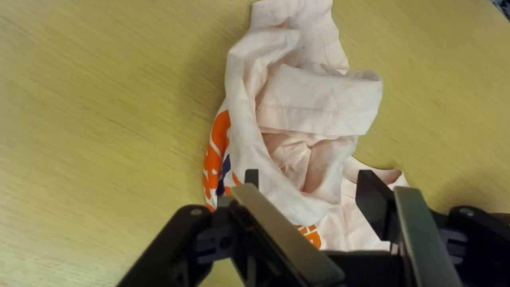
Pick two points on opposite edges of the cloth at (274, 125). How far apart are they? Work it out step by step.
True size ≈ 14.8 cm
Endpoints: (212, 128), (371, 122)
Size in the image = √((371 - 212)² + (128 - 122)²) = 159 px
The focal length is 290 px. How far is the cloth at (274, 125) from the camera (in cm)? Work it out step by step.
Depth = focal length · true size / size in the image = 290 · 14.8 / 159 = 27.0 cm
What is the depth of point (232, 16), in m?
0.274
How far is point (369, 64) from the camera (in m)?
0.323
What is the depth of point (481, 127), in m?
0.389
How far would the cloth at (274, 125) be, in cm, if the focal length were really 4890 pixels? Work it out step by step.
Depth = focal length · true size / size in the image = 4890 · 14.8 / 159 = 455.2 cm
